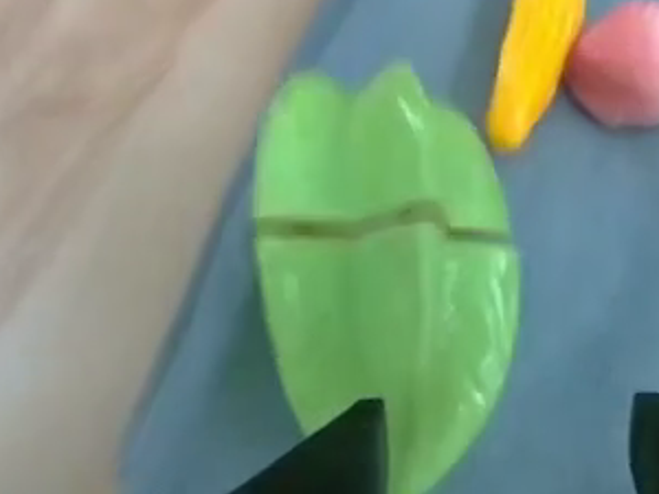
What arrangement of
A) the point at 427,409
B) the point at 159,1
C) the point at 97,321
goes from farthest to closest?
the point at 159,1 → the point at 97,321 → the point at 427,409

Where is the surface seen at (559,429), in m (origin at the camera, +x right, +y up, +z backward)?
(0.051, -0.041, -0.151)

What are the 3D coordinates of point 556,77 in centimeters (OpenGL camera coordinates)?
(5.6, 4.2, -17.3)

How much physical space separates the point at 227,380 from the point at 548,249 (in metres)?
0.081

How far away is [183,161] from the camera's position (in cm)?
15.5

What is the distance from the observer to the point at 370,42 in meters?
0.167

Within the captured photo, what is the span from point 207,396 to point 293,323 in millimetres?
26

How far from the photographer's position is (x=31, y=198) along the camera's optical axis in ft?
0.474

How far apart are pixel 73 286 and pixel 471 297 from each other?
2.94 inches

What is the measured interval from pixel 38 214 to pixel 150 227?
2.0 centimetres

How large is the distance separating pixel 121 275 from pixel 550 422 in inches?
3.72

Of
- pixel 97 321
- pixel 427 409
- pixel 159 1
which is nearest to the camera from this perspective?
pixel 427 409

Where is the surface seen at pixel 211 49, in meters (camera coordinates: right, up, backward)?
(-0.025, 0.043, -0.164)

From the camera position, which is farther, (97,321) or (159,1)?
(159,1)

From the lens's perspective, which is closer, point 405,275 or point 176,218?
point 405,275

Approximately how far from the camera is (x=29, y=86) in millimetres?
151

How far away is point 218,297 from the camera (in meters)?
0.141

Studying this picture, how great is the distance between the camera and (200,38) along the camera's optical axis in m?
0.164

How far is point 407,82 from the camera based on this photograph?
0.132 metres

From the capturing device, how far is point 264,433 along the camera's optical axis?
13.3 centimetres

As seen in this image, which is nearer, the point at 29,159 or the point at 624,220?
the point at 29,159

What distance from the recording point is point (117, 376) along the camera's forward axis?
138 millimetres
